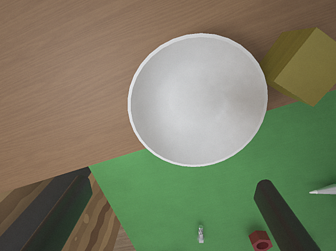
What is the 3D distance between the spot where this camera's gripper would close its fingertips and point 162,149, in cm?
11.9

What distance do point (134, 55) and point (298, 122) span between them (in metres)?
0.227

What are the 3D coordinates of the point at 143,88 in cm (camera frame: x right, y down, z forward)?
(-2.7, -4.0, 19.5)

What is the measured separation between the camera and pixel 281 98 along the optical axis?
220mm

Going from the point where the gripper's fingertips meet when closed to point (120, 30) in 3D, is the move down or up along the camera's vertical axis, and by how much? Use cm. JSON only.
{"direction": "up", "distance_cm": 13.9}

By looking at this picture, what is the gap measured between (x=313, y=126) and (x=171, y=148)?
191mm

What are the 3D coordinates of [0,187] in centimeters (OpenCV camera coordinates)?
(-27.7, 10.3, 29.2)

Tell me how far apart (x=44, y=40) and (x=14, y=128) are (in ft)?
0.440

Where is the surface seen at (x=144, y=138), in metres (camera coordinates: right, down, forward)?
(-0.027, 0.015, 0.203)

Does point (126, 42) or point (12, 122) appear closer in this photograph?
point (126, 42)

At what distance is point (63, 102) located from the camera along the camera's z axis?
0.229 meters

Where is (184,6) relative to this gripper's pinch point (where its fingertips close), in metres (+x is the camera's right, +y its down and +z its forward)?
(0.015, -0.159, 0.087)

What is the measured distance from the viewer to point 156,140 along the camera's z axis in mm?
215

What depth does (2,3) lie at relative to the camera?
0.614ft

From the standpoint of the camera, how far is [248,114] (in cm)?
20.0

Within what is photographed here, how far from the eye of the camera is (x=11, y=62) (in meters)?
0.211

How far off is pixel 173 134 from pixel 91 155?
5.09 inches

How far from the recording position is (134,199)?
296mm

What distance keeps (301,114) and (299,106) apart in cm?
1.2

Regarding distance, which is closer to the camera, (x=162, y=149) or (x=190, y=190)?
(x=162, y=149)

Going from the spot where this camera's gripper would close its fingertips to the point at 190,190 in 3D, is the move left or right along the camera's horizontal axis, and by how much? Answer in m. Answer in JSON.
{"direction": "right", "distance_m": 0.034}

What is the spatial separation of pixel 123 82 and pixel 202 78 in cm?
9.6

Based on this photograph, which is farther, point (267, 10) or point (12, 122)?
point (12, 122)

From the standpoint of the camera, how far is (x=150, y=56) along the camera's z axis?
0.164 metres

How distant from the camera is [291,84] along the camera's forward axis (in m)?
0.164
